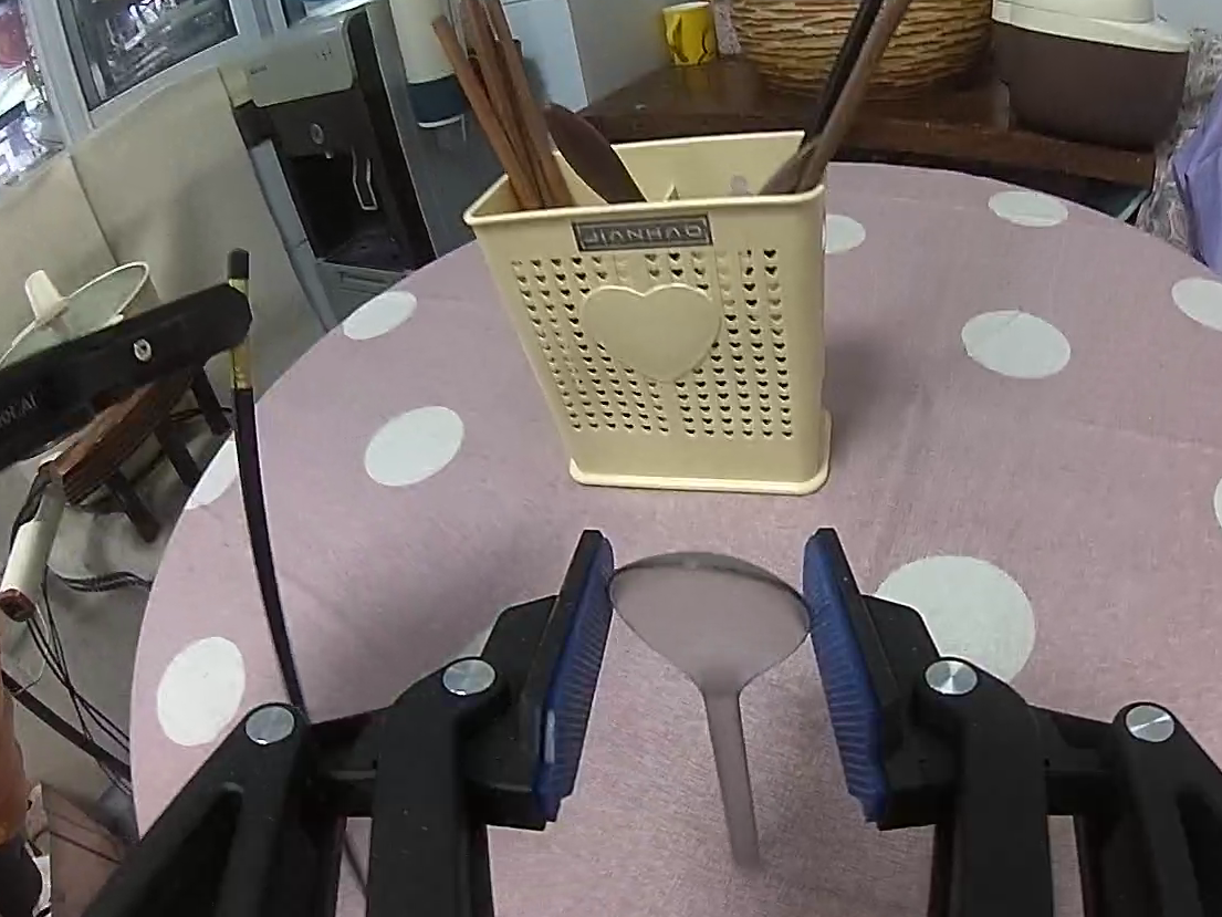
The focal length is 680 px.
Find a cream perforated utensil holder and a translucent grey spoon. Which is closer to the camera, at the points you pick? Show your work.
Cream perforated utensil holder: pixel (666, 324), depth ≈ 27.4 cm
Translucent grey spoon: pixel (721, 618), depth ≈ 11.9 cm
Compare the depths: 11.9 < 27.4
Answer: translucent grey spoon
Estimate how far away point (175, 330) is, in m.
0.139
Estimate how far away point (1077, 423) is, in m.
0.334
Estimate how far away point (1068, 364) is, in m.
0.371
